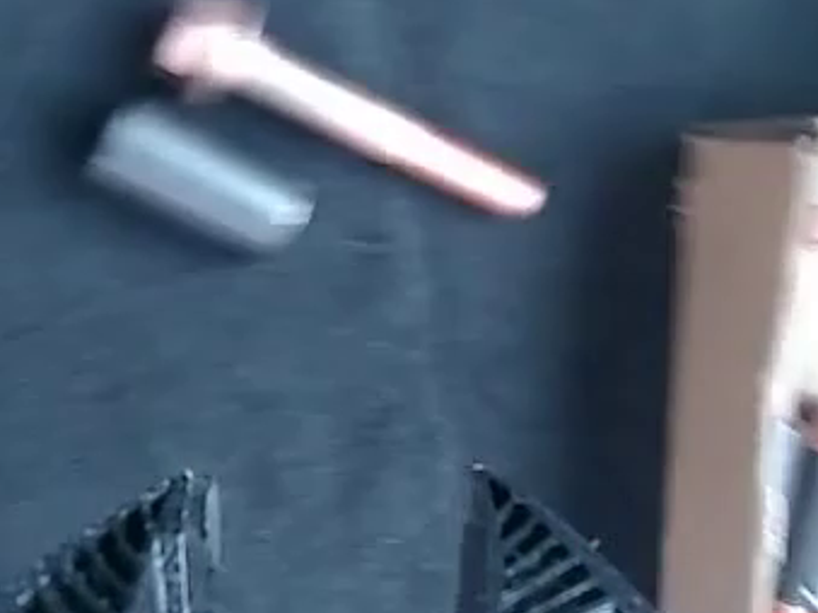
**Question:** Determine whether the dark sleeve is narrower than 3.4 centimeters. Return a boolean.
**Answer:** True

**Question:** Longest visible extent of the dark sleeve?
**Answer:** ~4.0 centimeters

